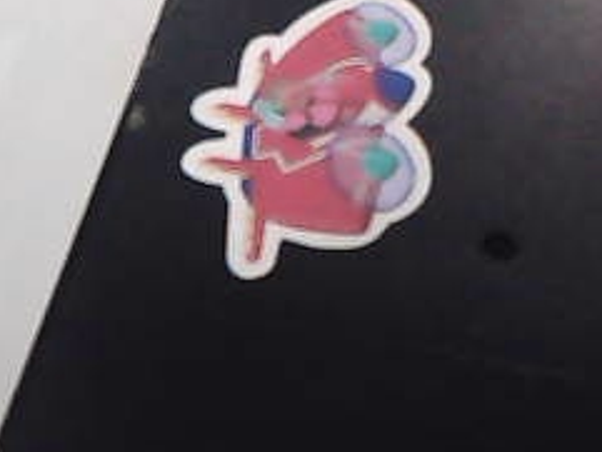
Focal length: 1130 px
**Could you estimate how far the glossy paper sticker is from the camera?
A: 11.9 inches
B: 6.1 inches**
B

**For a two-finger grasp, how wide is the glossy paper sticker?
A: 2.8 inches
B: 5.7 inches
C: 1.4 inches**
C

